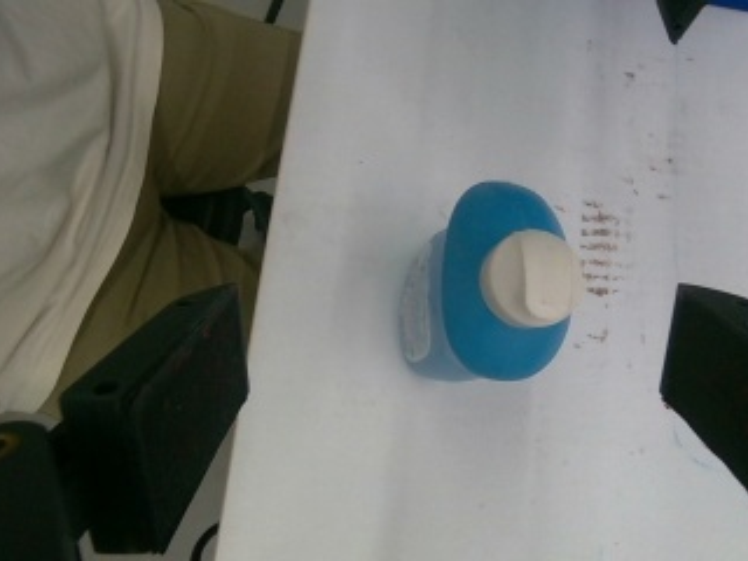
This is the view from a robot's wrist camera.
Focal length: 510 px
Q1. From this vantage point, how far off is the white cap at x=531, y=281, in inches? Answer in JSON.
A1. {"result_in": 6}

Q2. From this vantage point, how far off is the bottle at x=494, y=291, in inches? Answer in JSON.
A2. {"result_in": 7}

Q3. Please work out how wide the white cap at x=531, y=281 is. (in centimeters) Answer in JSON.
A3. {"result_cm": 3}

